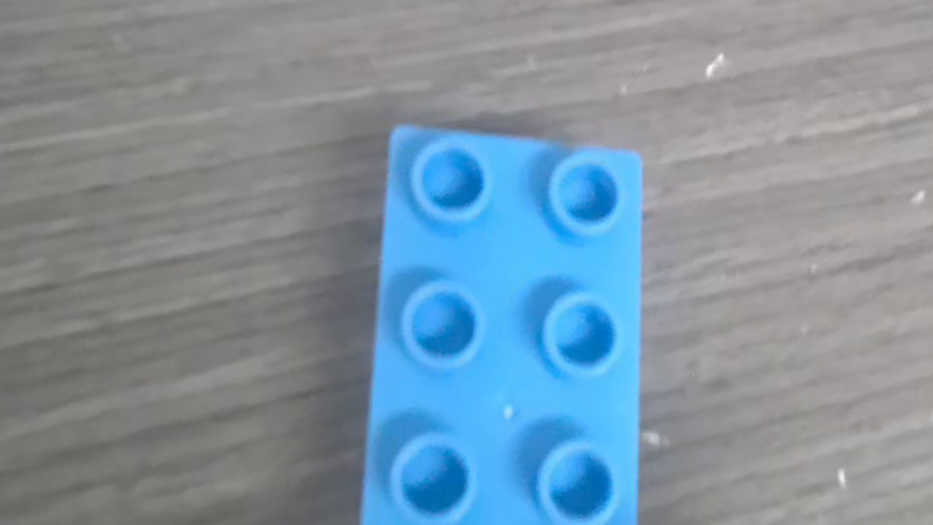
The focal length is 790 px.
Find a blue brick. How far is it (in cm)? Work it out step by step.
Position in the image: (501, 445)
Edges: (370, 422), (638, 435)
Size in the image = sqrt((638 - 370)**2 + (435 - 422)**2) = 268 px
True size ~ 3.1 cm
Distance from the camera = focal length * true size / size in the image = 790 * 3.1 / 268 = 9.1 cm
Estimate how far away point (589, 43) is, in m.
0.123
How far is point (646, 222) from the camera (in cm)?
12.0
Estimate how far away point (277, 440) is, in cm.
10.4
